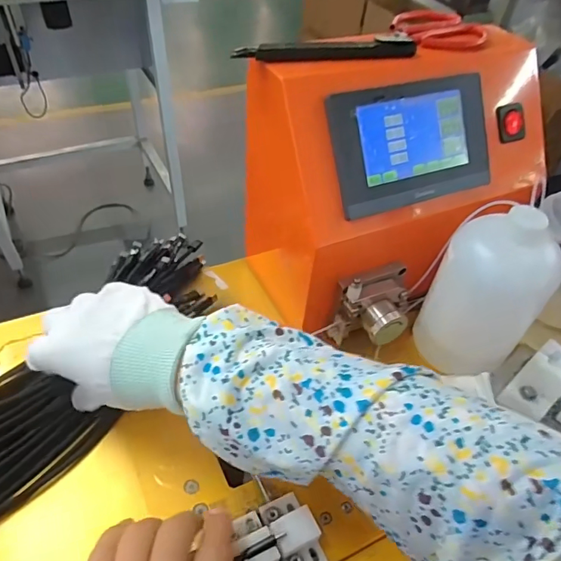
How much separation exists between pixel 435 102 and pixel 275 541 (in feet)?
1.06

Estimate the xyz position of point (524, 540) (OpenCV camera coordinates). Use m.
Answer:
(0.100, 0.107, 0.186)

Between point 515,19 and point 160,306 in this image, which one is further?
point 515,19

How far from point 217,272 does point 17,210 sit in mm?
1482

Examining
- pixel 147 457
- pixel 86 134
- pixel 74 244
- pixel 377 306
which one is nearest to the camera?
pixel 147 457

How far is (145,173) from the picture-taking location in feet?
5.67

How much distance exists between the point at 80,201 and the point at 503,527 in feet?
5.92

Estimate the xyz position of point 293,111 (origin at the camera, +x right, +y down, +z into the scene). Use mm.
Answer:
(9, -111, 319)

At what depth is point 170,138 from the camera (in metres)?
1.34

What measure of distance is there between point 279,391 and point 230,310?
0.07 meters

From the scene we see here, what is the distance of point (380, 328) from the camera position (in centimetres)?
37.6

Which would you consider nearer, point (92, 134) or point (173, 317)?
point (173, 317)

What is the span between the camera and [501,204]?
33.2cm

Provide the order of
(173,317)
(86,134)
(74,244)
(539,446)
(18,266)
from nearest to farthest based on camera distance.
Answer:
(539,446) < (173,317) < (18,266) < (74,244) < (86,134)

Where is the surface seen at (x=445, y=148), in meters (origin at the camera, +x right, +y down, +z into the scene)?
(0.127, -0.101, 0.369)

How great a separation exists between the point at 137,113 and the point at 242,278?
127.9 centimetres

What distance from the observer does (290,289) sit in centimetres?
45.3

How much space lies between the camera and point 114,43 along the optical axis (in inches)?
51.66

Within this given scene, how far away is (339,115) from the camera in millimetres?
329

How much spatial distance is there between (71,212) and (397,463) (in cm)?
177.2

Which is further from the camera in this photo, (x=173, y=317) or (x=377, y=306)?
(x=377, y=306)

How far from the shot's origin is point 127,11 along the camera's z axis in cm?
127.8

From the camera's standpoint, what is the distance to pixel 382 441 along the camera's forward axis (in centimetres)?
21.3
